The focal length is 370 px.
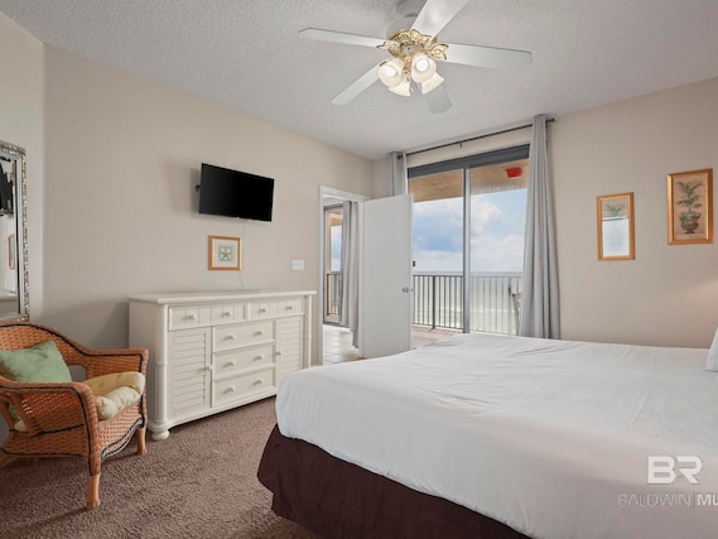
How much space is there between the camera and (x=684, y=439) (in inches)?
39.6

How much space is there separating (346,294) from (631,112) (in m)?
4.80

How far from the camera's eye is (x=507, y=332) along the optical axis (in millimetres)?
5385

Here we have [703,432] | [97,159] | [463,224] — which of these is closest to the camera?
[703,432]

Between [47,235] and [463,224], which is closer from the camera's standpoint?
[47,235]

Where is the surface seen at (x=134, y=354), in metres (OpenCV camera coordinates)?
(-1.40, 0.53, 2.37)

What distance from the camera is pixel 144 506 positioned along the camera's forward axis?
71.5 inches

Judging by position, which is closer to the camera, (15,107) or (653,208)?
(15,107)

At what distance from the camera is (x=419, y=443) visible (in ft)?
3.93

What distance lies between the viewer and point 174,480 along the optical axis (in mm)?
2043

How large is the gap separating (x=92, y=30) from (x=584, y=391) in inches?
132

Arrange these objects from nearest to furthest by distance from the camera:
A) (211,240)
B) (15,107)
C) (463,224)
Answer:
(15,107) < (211,240) < (463,224)

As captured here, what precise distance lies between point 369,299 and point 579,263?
2.40 metres

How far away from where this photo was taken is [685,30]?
2.25 m

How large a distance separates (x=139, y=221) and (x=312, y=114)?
181 cm

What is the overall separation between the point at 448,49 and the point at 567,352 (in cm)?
185

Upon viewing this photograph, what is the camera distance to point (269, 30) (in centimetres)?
235

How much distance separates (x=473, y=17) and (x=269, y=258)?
269 centimetres

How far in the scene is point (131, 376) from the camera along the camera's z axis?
222 cm

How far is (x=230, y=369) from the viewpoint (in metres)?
2.96

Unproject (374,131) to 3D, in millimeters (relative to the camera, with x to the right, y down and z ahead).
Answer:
(171, -1499, 4056)

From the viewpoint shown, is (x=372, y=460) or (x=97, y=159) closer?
(x=372, y=460)

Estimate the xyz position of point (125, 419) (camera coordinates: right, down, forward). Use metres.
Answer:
(-1.28, 0.82, 2.08)
